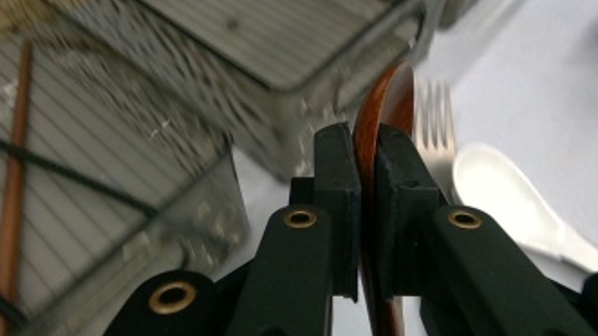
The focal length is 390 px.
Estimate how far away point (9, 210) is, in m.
0.20
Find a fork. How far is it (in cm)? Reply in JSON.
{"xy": [434, 114], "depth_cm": 25.1}
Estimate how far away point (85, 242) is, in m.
0.19
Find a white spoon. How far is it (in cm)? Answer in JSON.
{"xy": [494, 188], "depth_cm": 20.3}
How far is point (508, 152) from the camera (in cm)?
23.5
